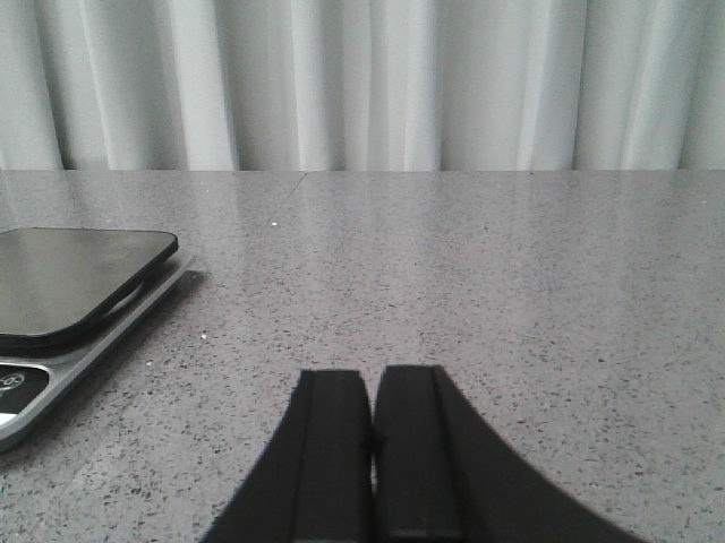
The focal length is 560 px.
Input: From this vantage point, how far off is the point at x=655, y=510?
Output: 0.210 meters
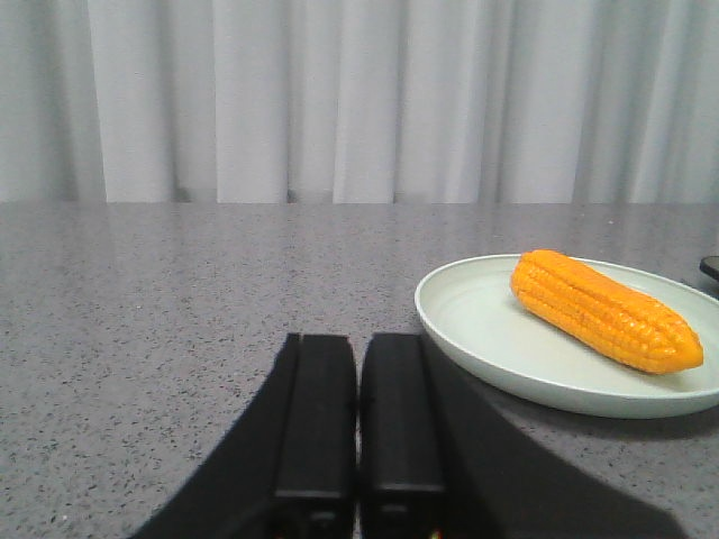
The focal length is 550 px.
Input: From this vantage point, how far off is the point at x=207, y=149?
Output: 0.714 meters
